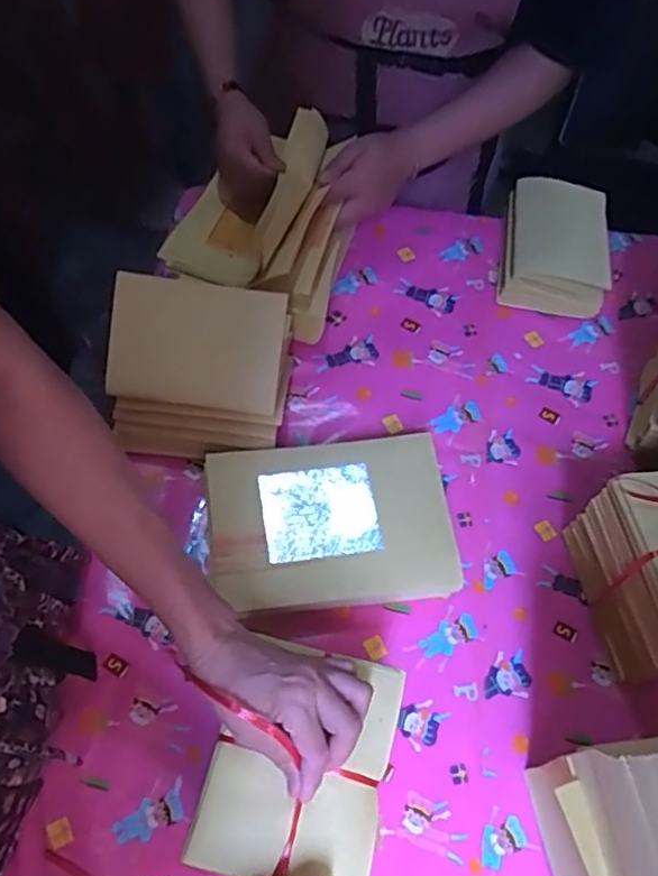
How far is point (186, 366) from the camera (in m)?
0.629
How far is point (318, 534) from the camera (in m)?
0.620
